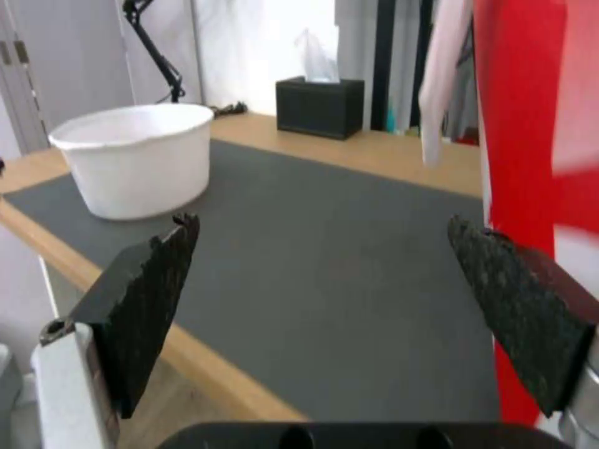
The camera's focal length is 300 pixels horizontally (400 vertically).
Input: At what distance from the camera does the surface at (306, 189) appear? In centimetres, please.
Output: 52.2 centimeters.
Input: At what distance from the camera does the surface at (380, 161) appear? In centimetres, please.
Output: 62.1 centimeters.
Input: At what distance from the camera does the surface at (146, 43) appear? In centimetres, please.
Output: 89.3 centimeters.
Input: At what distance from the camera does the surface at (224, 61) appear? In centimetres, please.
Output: 101.1 centimeters.
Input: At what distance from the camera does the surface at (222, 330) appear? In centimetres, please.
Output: 29.0 centimeters.
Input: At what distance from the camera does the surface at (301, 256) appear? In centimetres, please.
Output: 37.5 centimeters.
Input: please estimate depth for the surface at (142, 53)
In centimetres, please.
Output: 113.5 centimeters.
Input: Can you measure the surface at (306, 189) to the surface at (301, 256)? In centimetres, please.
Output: 16.5 centimeters.
